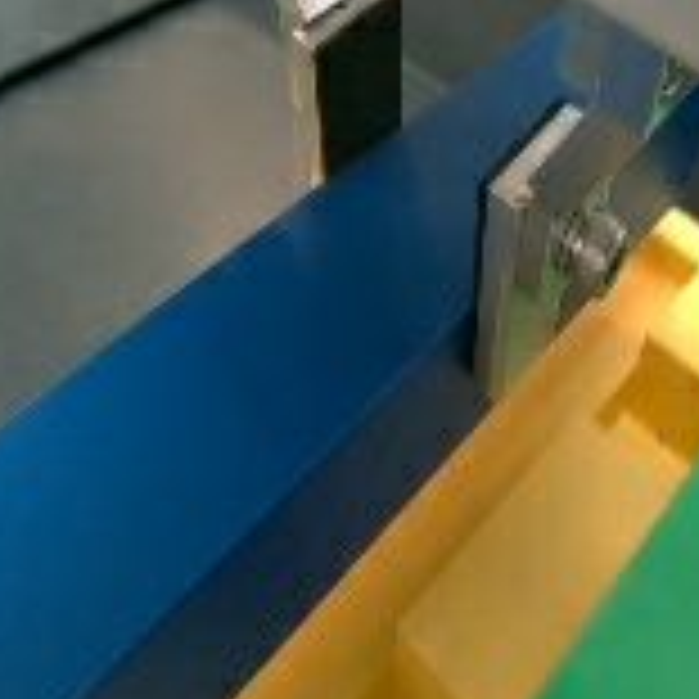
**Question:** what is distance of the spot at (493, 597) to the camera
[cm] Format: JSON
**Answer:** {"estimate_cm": 15.5}

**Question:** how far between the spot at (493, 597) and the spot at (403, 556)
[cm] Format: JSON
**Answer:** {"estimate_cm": 2.5}

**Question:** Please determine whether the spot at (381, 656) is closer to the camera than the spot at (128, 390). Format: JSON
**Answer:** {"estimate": false}

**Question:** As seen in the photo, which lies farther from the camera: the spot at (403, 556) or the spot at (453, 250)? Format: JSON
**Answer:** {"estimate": "spot at (403, 556)"}

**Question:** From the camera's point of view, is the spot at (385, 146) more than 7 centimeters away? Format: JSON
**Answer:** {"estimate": true}

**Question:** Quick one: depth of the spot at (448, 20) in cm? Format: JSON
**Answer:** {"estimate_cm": 37.4}

